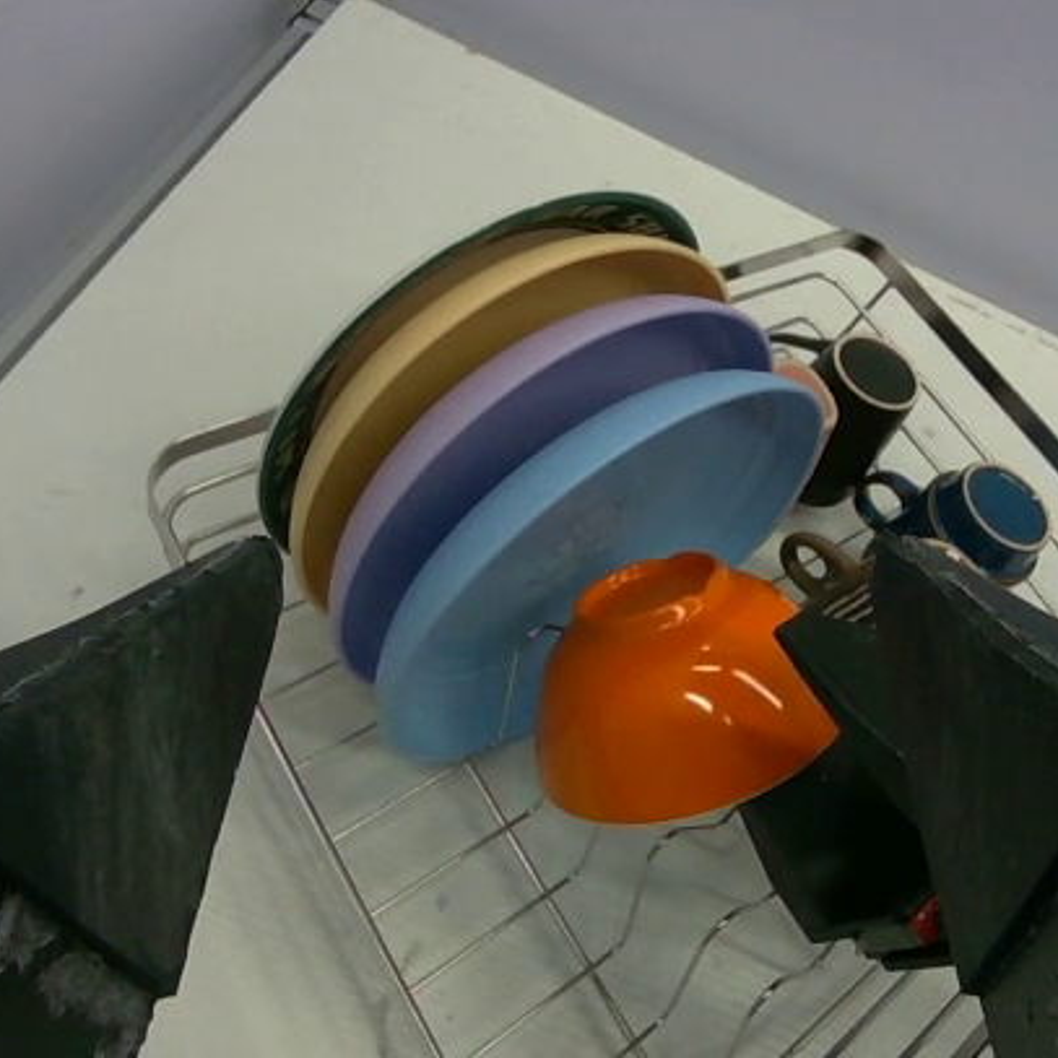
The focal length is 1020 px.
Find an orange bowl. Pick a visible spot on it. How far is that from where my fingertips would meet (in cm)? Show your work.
Where the fingertips would meet: pixel (565, 610), depth ≈ 14.8 cm
Orange bowl: pixel (684, 692), depth ≈ 32.3 cm
Ahead = object depth - fingertip depth = 32.3 - 14.8 = 17.5 cm
Right of the fingertips ≈ 2.8 cm
Down from the fingertips ≈ 5.5 cm
Straight-line distance = √(ahead² + right² + down²) = √(17.5² + 2.8² + 5.5²) = 18.6 cm
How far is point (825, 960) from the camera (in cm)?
43.2
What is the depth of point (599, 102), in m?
0.749
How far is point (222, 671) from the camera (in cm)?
12.7
